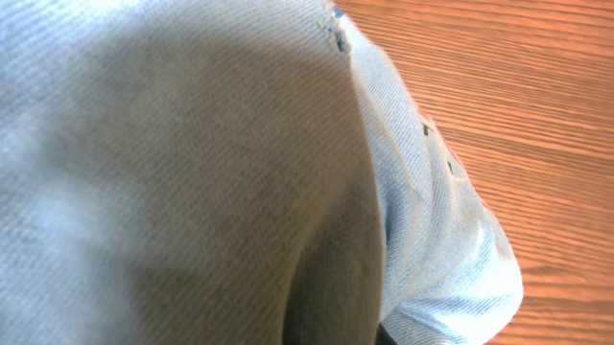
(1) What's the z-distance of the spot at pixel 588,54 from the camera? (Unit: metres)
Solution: ~0.254 metres
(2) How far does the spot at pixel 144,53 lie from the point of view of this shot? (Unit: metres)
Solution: ~0.050 metres
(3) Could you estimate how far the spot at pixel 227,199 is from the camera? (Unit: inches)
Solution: ~2.0 inches
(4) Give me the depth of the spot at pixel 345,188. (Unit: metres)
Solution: ~0.061 metres
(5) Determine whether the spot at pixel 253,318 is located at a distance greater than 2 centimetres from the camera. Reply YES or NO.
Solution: YES
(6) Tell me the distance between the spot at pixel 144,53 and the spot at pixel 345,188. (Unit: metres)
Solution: ~0.042 metres
